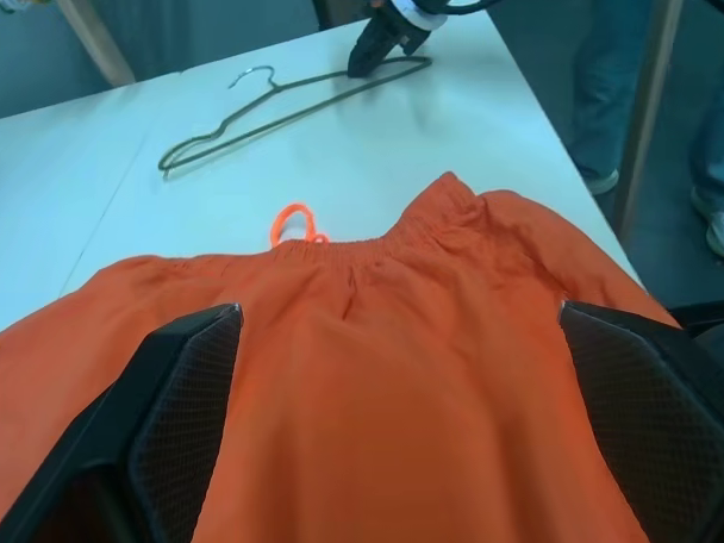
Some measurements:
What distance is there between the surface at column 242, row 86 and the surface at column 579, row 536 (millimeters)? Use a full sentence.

A straight line from the surface at column 242, row 86 to the surface at column 579, row 536 would be 539 millimeters long.

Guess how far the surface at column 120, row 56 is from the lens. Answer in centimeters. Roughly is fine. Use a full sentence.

The z-distance from the camera to the surface at column 120, row 56 is 71 centimeters.

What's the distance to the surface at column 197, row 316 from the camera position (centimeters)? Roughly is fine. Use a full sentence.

In camera coordinates, the surface at column 197, row 316 has a depth of 9 centimeters.

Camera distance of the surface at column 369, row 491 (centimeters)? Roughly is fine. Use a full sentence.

Seen from the camera, the surface at column 369, row 491 lies at a depth of 17 centimeters.

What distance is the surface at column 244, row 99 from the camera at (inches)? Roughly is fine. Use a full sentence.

The distance between the lens and the surface at column 244, row 99 is 20 inches.

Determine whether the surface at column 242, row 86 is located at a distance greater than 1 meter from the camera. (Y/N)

N.

